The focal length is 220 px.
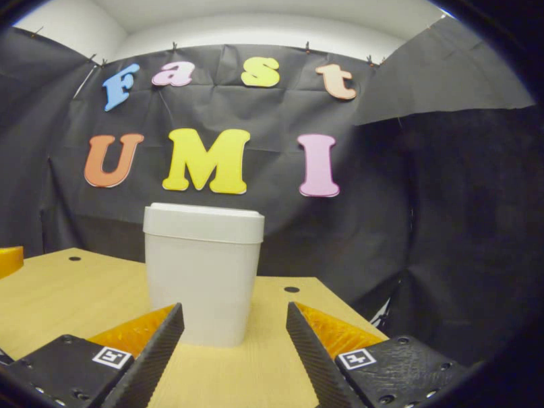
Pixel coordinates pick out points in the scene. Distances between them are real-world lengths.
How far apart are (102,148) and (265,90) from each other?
2.827 feet

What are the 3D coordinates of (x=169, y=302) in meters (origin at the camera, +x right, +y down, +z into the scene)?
(-0.164, 0.186, 0.291)

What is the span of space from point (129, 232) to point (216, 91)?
2.814 feet

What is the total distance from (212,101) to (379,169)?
33.00 inches

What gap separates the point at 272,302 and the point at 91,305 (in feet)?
1.642

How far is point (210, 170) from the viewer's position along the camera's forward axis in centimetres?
84.3

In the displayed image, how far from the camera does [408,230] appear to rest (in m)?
0.843

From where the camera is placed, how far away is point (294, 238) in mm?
835

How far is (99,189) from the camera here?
0.751 meters

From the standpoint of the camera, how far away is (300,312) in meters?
0.130

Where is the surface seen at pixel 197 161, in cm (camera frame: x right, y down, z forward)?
(-30.6, -20.4, 84.0)

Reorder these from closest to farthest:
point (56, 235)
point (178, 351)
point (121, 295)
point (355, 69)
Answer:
point (178, 351)
point (121, 295)
point (56, 235)
point (355, 69)

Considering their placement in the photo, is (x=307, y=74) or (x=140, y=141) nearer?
(x=140, y=141)

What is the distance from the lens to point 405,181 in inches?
33.90

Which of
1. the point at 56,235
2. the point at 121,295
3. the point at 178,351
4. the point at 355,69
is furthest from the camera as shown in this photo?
the point at 355,69

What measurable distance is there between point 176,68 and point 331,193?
1.103 m

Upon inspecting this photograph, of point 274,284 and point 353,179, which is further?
point 353,179

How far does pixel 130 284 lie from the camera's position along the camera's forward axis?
1.697 ft

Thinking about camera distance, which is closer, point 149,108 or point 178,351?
point 178,351

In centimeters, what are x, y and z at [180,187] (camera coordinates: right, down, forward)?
(-37.2, -7.9, 82.8)

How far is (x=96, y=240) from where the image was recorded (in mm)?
731

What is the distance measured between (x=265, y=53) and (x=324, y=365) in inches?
54.14

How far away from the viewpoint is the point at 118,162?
787mm
